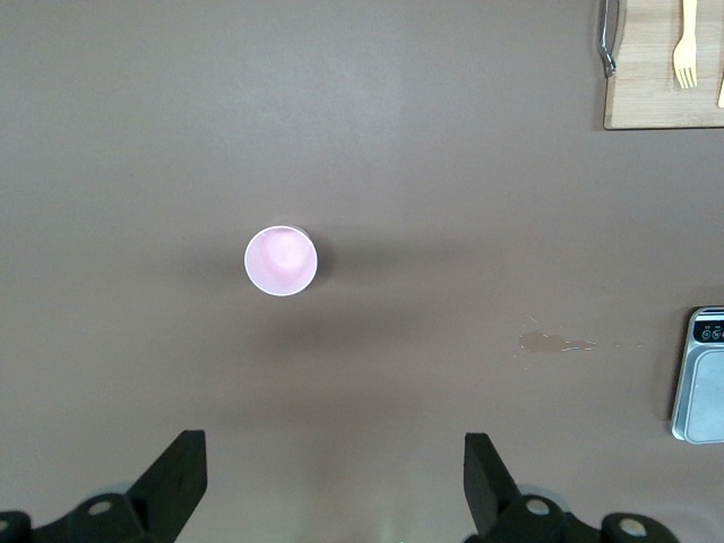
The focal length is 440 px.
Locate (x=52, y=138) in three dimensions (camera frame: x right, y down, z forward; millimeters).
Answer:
(-353, -156, 490)

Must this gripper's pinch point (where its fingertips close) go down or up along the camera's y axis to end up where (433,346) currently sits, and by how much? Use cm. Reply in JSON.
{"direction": "down", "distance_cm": 3.2}

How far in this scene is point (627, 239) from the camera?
569 mm

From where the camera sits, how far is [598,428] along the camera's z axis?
2.100 ft

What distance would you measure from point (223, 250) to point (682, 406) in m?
0.667

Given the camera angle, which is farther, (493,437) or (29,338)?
(493,437)

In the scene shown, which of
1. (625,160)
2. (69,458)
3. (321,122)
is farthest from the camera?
(69,458)

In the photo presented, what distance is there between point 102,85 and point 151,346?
1.025 feet

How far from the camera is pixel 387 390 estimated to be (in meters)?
0.600

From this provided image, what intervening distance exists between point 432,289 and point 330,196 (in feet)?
0.575

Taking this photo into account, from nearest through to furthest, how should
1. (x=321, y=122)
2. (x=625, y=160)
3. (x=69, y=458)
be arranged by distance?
(x=321, y=122) < (x=625, y=160) < (x=69, y=458)

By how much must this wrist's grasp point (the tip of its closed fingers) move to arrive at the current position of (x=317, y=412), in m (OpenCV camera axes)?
(-0.056, 0.124, 0.437)

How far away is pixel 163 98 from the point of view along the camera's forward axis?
48.8 centimetres

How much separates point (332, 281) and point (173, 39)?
1.061ft

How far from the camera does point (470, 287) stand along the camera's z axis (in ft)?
1.872

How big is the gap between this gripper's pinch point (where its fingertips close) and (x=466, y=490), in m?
0.049

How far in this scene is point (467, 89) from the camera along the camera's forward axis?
508 millimetres

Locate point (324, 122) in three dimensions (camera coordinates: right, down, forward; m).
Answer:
(-0.048, -0.178, 0.507)

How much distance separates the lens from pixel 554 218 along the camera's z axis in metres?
0.555

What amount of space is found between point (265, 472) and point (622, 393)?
1.723 ft

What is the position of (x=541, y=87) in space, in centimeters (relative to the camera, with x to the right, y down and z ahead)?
(20.7, -22.2, 51.3)

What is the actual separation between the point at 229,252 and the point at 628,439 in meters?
0.633

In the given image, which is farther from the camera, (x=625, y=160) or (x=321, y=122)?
(x=625, y=160)

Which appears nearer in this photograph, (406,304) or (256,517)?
(406,304)

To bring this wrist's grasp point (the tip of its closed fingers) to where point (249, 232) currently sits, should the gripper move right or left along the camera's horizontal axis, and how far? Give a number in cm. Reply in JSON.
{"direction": "left", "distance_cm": 13.1}

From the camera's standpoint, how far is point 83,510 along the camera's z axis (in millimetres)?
103

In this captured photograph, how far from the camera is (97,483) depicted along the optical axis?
1.987ft
